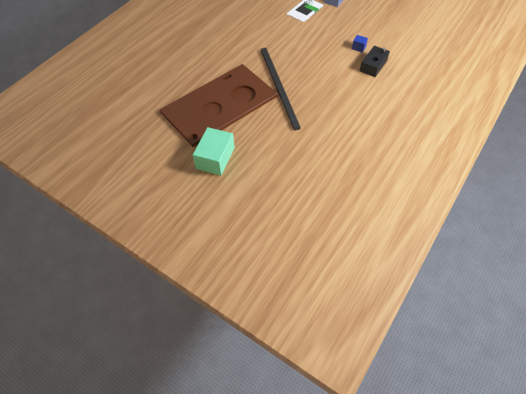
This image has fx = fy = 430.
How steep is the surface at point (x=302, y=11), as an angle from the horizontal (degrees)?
0

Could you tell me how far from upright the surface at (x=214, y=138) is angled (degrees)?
90

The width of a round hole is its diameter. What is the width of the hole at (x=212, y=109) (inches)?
1.6

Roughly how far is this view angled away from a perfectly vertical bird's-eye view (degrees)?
33

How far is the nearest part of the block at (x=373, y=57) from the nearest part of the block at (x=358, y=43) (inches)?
0.8

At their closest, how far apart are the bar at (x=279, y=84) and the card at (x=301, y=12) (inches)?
5.4

